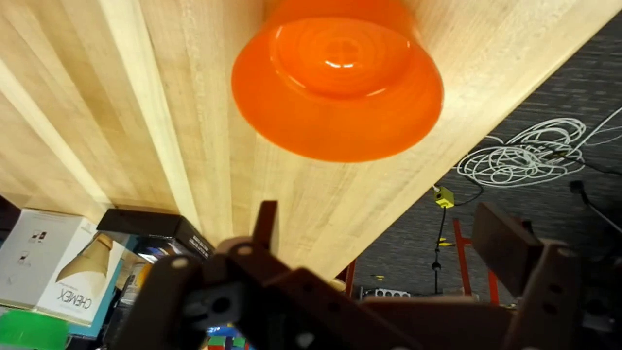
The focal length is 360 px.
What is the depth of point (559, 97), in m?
1.48
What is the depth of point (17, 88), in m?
0.32
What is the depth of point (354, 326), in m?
0.07
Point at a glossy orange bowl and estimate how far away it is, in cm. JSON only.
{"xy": [337, 84], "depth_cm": 25.2}
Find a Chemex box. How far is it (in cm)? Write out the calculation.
Pixel: (59, 258)
Opposite edges: (45, 313), (70, 215)
Apparent size = √((70 − 45)² + (313 − 215)²) = 101 px
Actual size ≈ 15.3 cm
Distance from the camera = focal length × actual size / apparent size = 360 × 15.3 / 101 = 54.5 cm
